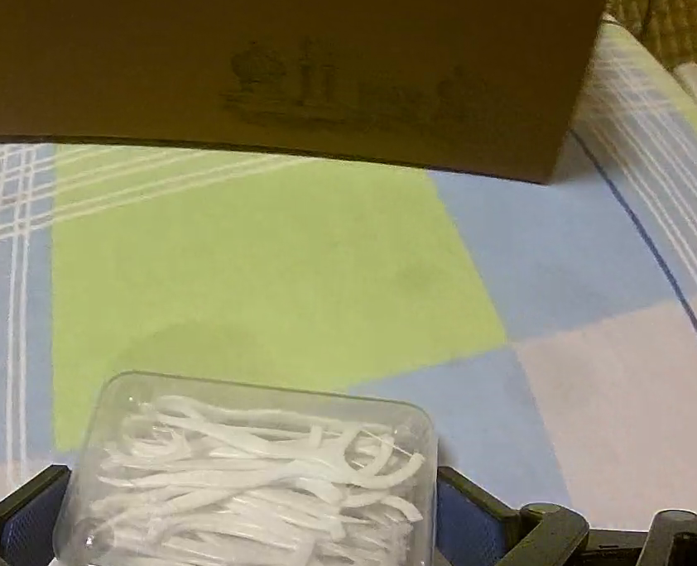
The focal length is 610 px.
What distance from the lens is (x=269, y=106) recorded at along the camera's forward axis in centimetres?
22.6

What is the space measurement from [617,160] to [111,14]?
0.698 feet

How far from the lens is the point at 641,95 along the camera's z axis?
0.928 feet

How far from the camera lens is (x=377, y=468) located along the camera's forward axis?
12.6 centimetres

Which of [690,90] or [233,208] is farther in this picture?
[690,90]

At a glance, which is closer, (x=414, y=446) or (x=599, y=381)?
(x=414, y=446)

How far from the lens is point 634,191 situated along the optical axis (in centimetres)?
24.1

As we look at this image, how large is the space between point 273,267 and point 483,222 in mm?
80

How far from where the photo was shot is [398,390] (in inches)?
7.41

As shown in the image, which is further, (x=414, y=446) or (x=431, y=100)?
(x=431, y=100)

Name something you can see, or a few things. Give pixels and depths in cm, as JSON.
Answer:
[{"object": "cardboard box", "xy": [203, 20], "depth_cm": 19.4}]

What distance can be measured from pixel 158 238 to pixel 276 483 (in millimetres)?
127

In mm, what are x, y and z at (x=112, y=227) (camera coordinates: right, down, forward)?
(-90, -22, 225)

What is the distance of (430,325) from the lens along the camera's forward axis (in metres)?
0.202

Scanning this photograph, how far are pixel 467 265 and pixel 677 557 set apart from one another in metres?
0.148

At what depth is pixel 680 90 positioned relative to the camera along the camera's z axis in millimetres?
288

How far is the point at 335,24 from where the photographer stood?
191 mm

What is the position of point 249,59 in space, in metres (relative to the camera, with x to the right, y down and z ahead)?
(-0.033, -0.079, 0.208)
